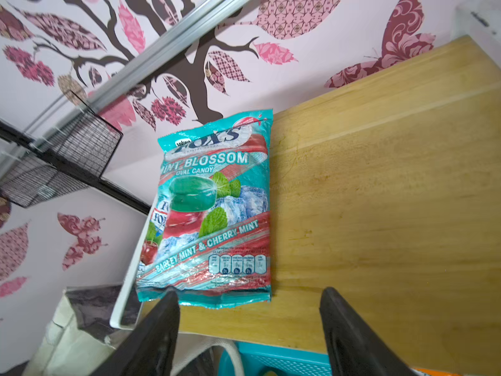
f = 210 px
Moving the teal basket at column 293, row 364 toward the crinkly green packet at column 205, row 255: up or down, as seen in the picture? up
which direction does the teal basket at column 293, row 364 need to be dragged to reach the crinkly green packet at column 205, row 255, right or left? left
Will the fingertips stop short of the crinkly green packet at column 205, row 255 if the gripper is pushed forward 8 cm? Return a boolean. false
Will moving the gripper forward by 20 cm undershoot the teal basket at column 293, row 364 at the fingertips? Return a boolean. false
